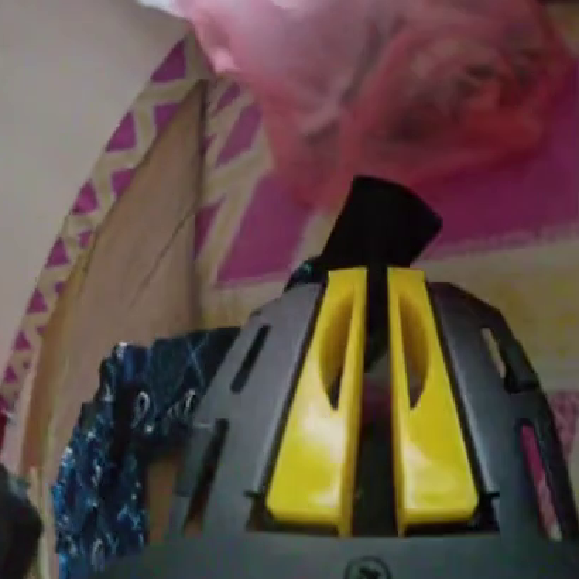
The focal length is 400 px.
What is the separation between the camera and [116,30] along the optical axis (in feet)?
4.808

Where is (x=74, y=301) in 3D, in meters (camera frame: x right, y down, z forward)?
(-0.989, 0.060, 1.727)

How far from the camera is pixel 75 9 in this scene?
136.5 centimetres

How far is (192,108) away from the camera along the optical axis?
1473mm

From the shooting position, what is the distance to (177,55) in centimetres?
157.5

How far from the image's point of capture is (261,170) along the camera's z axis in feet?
2.265

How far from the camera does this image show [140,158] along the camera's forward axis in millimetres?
1869

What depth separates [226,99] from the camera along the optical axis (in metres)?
1.135

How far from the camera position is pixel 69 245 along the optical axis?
83.95 inches

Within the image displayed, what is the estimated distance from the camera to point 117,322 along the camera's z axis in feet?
3.256

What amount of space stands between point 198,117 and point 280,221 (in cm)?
94.6

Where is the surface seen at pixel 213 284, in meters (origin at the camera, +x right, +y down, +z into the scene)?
(-0.121, -0.007, 0.641)

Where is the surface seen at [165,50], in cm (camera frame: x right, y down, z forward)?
(-58.8, -102.2, 155.7)
